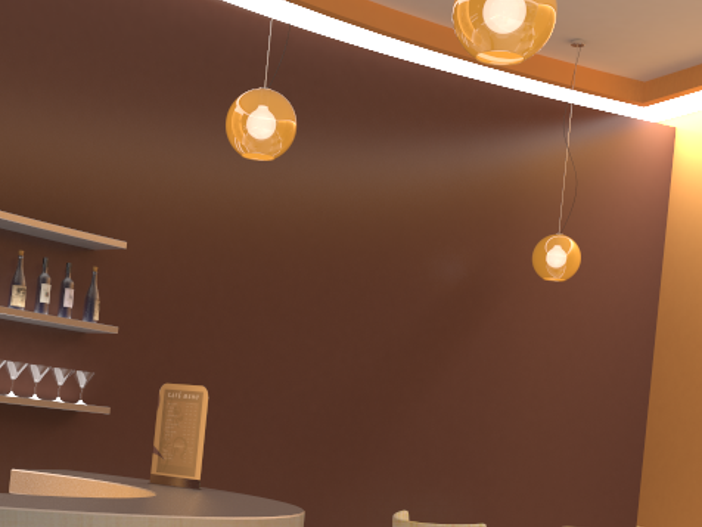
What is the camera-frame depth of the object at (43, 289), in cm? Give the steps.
Opposite edges: (46, 257), (41, 313)
Actual span across the view ≈ 28.6 cm
Span in pixels = √((46 - 41)² + (313 - 257)²) = 56 px
Focal length ≈ 1310 px
Depth = focal length · actual span / span in pixels = 1310 · 28.6 / 56 = 669.0 cm
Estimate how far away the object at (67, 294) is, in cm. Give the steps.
Opposite edges: (71, 265), (64, 318)
Actual span across the view ≈ 27.4 cm
Span in pixels = √((71 - 64)² + (318 - 265)²) = 53 px
Depth = focal length · actual span / span in pixels = 1310 · 27.4 / 53 = 677.2 cm
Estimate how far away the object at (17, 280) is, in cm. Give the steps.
Opposite edges: (21, 250), (17, 309)
Actual span across the view ≈ 29.2 cm
Span in pixels = √((21 - 17)² + (309 - 250)²) = 59 px
Depth = focal length · actual span / span in pixels = 1310 · 29.2 / 59 = 648.3 cm
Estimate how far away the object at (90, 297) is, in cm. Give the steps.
Opposite edges: (96, 266), (92, 322)
Actual span across the view ≈ 29.7 cm
Span in pixels = √((96 - 92)² + (322 - 266)²) = 56 px
Depth = focal length · actual span / span in pixels = 1310 · 29.7 / 56 = 694.8 cm
